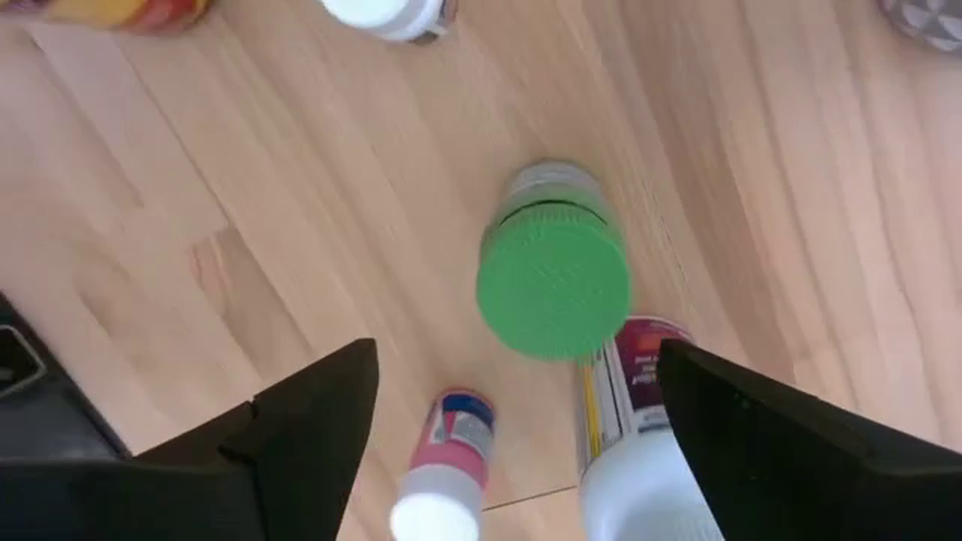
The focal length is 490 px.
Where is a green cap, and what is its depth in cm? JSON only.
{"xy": [552, 272], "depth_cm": 13.6}
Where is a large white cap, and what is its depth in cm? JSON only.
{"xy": [436, 513], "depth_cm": 20.0}
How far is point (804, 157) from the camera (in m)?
0.245
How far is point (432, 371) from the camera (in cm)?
26.9
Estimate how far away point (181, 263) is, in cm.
31.9
